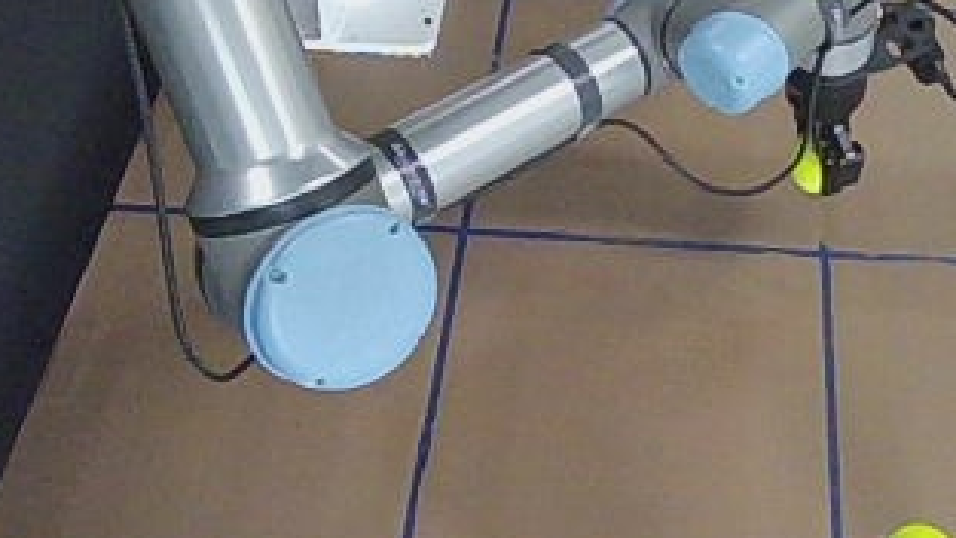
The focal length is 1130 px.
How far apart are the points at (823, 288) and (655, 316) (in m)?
0.186
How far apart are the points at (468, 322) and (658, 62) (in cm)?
38.1
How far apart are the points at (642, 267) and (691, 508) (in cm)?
28.2
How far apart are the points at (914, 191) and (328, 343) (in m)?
0.821
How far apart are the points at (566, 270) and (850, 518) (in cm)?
39.4
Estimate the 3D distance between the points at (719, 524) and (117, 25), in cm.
68.2
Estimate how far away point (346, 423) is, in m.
1.119
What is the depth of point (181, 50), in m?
0.628
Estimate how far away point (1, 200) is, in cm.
120.5
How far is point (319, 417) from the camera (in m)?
1.122
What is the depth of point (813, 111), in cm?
103.1
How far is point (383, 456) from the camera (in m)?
1.098
